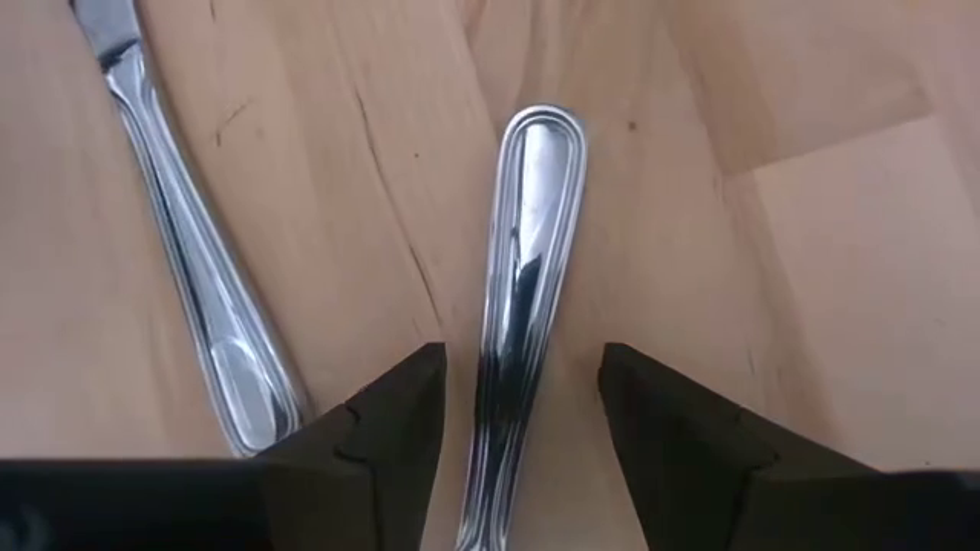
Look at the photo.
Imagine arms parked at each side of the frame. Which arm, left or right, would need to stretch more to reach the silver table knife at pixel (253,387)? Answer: right
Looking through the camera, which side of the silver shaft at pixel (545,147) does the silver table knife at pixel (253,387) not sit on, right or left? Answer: right
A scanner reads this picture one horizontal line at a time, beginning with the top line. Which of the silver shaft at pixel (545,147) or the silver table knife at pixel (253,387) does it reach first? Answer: the silver shaft
